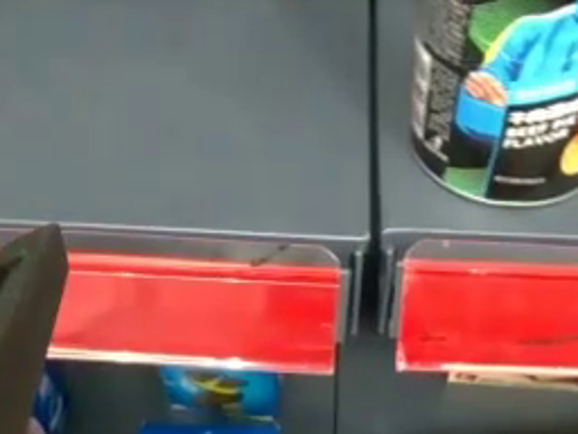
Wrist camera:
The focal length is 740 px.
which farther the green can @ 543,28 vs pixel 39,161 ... pixel 39,161
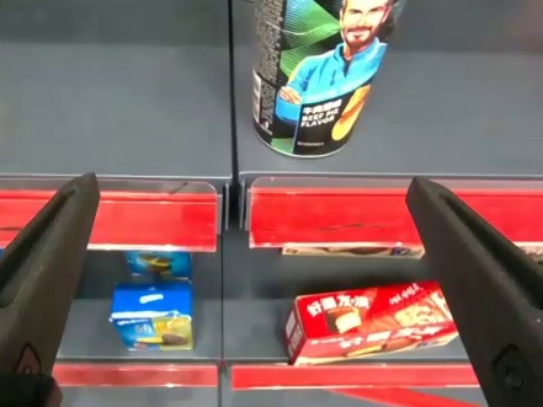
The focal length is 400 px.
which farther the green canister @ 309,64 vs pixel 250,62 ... pixel 250,62
